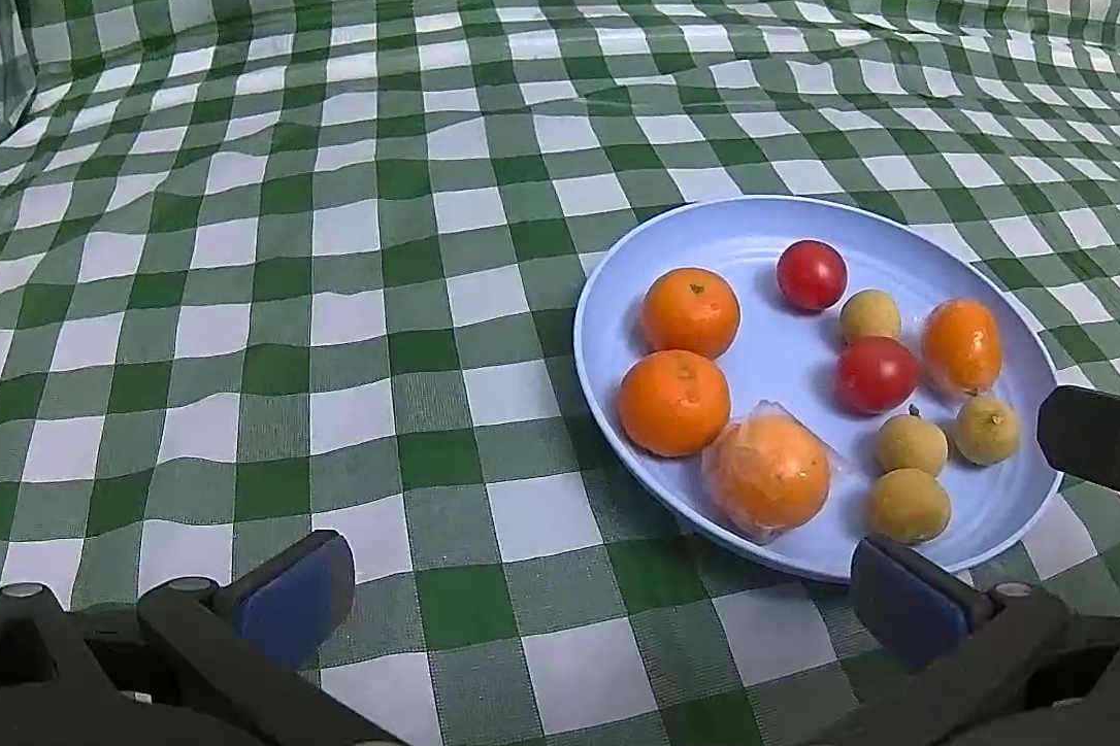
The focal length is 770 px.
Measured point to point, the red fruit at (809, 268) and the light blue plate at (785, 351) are 3.8 cm apart.
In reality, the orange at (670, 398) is 3.8 cm wide.
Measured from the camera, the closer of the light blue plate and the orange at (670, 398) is the orange.
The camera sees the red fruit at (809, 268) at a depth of 31.6 cm.
